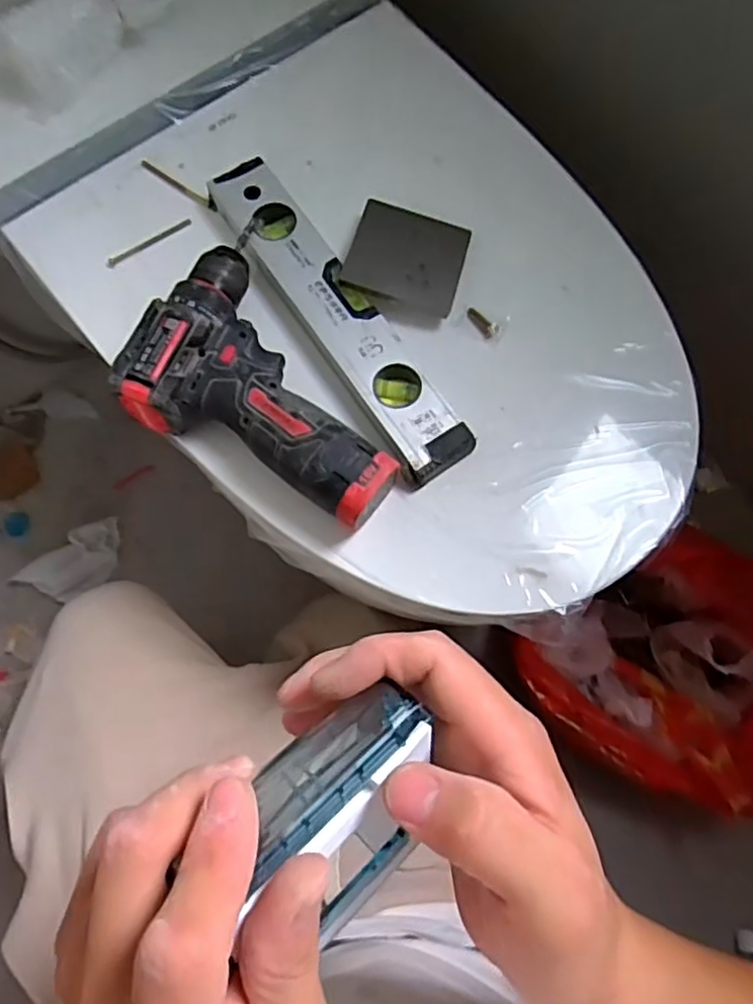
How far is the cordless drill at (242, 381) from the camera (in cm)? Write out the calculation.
Opposite edges: (176, 285), (358, 529)
Real span ≈ 21.0 cm
Apparent span = sqrt((358 - 176)^2 + (529 - 285)^2) = 304 px
Focal length ≈ 650 px
Distance = focal length * real span / apparent span = 650 * 21.0 / 304 = 44.9 cm
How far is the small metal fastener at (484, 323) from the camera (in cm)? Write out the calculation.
Opposite edges: (466, 311), (497, 334)
Real span ≈ 3.0 cm
Apparent span = sqrt((497 - 466)^2 + (334 - 311)^2) = 39 px
Distance = focal length * real span / apparent span = 650 * 3.0 / 39 = 50.0 cm
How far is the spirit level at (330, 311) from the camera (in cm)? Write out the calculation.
Opposite edges: (232, 168), (447, 470)
Real span ≈ 27.4 cm
Apparent span = sqrt((447 - 232)^2 + (470 - 168)^2) = 371 px
Distance = focal length * real span / apparent span = 650 * 27.4 / 371 = 48.0 cm
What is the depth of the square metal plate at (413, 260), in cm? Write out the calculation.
Opposite edges: (350, 243), (460, 279)
Real span ≈ 8.7 cm
Apparent span = sqrt((460 - 350)^2 + (279 - 243)^2) = 116 px
Distance = focal length * real span / apparent span = 650 * 8.7 / 116 = 48.7 cm
